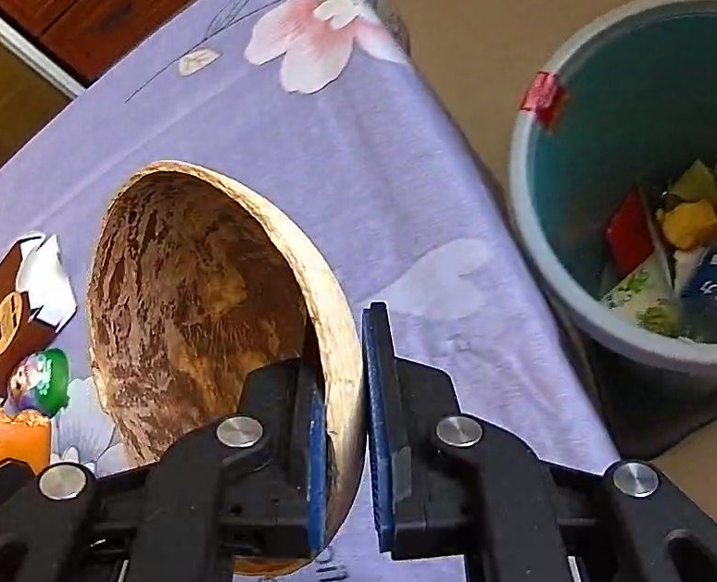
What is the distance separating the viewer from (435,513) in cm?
7.5

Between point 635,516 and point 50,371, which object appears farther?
point 50,371

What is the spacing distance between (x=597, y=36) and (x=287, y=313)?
284 mm

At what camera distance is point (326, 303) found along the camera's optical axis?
0.104m

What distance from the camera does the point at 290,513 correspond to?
75 millimetres

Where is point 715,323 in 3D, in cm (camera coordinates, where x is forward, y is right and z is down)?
(34.0, 24.6, 3.4)

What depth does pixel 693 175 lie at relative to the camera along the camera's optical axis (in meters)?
0.412

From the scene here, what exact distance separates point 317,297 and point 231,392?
0.250 ft

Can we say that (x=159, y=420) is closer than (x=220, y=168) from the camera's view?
Yes

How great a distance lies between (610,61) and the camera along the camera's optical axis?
0.326 meters

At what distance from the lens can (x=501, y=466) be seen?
77 mm

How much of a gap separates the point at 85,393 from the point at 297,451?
0.300 meters

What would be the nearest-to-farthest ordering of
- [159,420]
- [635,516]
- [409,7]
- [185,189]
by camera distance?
1. [635,516]
2. [185,189]
3. [159,420]
4. [409,7]

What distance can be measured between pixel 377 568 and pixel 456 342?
0.101 m

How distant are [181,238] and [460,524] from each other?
4.50 inches

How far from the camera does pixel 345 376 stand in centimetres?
10.2

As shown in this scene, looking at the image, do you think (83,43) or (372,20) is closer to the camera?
(372,20)

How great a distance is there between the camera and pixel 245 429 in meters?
0.085

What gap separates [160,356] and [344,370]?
0.088 metres

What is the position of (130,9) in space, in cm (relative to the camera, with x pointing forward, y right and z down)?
(126.6, -60.2, -71.2)

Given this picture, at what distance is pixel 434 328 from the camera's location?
0.796 ft

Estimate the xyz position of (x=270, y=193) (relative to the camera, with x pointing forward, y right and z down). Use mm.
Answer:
(318, -50, -55)

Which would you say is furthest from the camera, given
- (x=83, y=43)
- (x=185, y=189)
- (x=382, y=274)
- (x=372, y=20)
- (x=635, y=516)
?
(x=83, y=43)
